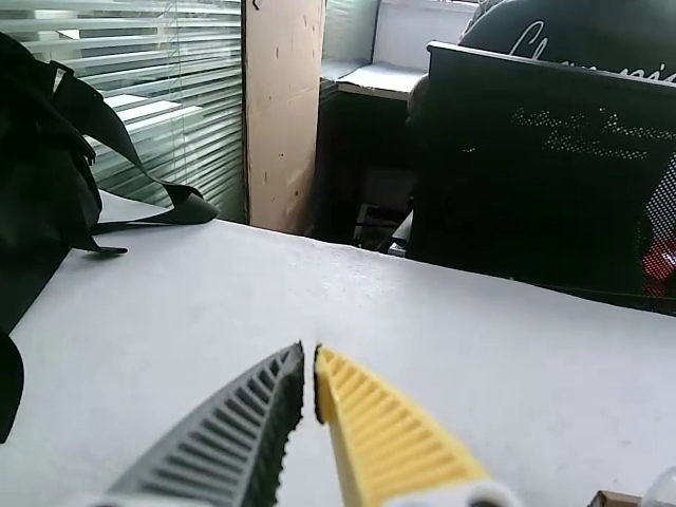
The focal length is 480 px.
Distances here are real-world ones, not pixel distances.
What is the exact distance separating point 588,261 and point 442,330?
1.002 ft

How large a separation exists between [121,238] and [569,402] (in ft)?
1.389

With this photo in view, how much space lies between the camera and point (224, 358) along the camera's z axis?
343 mm

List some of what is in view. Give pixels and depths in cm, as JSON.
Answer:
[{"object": "black bag", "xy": [43, 200], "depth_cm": 40.9}]

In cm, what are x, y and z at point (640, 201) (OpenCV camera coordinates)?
(33.5, -5.9, 52.9)

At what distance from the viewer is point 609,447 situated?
30.6 cm

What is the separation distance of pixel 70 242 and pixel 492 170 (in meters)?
0.447

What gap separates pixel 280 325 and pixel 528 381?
0.193m

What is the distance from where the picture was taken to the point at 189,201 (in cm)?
51.2

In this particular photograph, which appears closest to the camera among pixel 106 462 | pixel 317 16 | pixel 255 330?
pixel 106 462

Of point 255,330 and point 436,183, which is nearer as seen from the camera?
point 255,330

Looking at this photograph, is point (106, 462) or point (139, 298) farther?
point (139, 298)

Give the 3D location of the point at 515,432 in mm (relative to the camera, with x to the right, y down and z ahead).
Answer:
(115, 115, 309)

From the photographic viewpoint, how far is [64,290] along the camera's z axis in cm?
39.5

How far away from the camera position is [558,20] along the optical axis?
0.716 m

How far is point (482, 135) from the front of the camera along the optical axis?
532 mm

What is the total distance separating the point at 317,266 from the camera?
47.1 cm

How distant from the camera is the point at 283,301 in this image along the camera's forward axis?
0.413m
